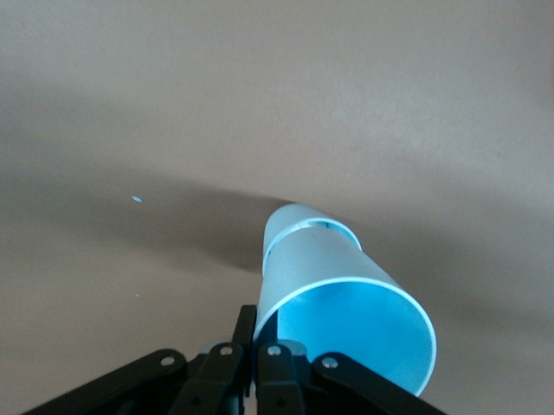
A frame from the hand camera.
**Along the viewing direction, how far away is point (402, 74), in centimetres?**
About 29.4 cm.

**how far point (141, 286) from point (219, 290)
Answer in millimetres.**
Looks like 73 mm.

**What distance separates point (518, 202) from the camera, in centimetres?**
Looks like 34.2 cm.

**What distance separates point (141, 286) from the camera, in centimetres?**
Point (141, 286) sits about 31.6 cm away.

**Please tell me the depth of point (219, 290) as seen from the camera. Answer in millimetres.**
About 327 mm.

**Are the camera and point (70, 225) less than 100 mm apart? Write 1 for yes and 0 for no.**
0

